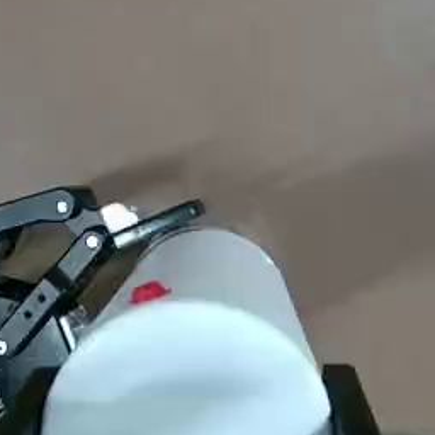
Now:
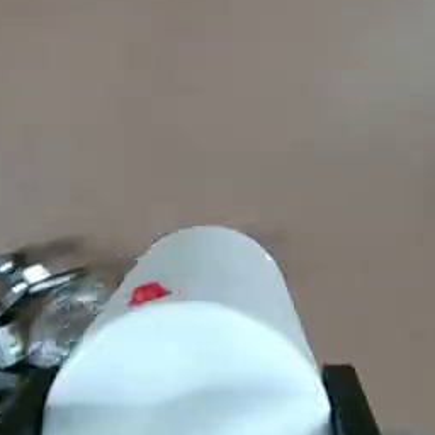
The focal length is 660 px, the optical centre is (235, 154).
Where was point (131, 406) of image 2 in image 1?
moved
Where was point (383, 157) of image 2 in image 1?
out of view
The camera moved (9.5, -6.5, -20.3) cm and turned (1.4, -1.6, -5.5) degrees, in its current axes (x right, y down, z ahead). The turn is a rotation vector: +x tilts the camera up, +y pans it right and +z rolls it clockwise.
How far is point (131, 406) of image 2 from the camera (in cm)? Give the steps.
Same point in image 1: it moved, so can't triangulate
Depth by eye ≈ 12.5 cm
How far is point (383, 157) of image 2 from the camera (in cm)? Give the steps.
Same point in image 1: out of view, so can't triangulate
Depth by eye ≈ 53.4 cm
